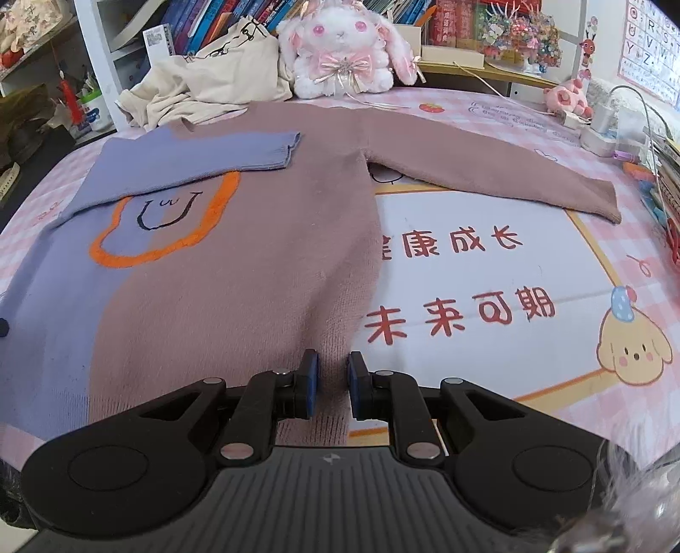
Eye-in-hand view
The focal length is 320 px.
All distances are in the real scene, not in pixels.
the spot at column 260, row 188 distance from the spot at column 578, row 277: 279 mm
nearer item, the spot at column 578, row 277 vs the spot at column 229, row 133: the spot at column 578, row 277
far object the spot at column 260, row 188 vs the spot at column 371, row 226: the spot at column 260, row 188
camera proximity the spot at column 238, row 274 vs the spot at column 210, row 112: the spot at column 238, row 274
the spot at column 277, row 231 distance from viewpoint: 231 mm
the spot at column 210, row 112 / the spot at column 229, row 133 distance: 123 mm
